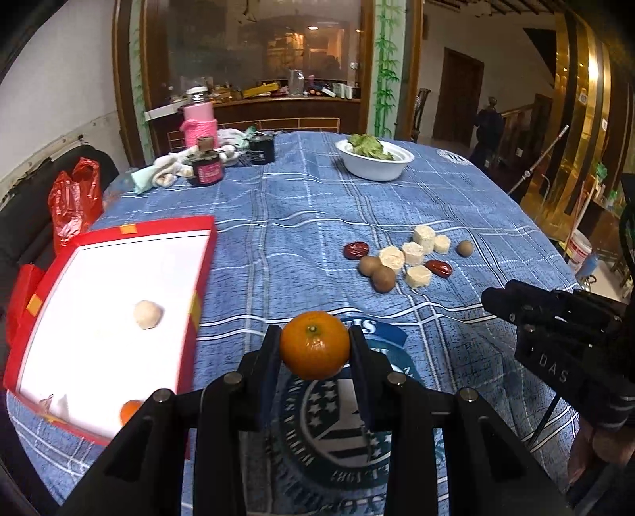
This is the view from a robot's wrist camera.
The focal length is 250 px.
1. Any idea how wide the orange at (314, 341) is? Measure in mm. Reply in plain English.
About 31 mm.
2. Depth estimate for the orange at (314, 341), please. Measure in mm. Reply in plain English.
The depth is 100 mm.
